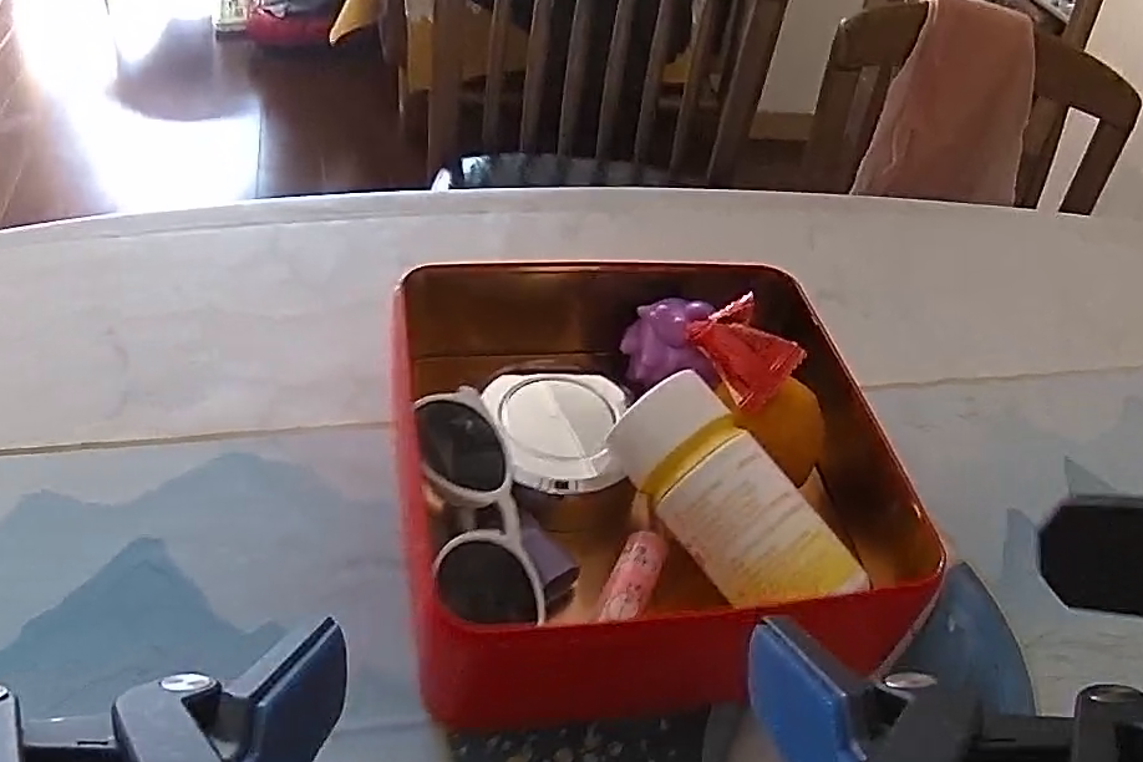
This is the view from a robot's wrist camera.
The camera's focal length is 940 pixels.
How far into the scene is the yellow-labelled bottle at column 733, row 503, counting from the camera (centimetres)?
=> That's 31.5 centimetres.
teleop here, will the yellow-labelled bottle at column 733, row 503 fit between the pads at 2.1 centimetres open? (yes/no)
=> No
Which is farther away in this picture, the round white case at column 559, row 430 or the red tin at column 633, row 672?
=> The round white case sits farther back.
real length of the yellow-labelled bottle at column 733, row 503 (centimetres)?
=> Estimated 9.2 centimetres.
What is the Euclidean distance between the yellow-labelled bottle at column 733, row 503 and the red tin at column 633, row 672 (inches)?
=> Around 2.7 inches, point to point.
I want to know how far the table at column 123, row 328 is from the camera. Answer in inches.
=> I'd say 16.8 inches.
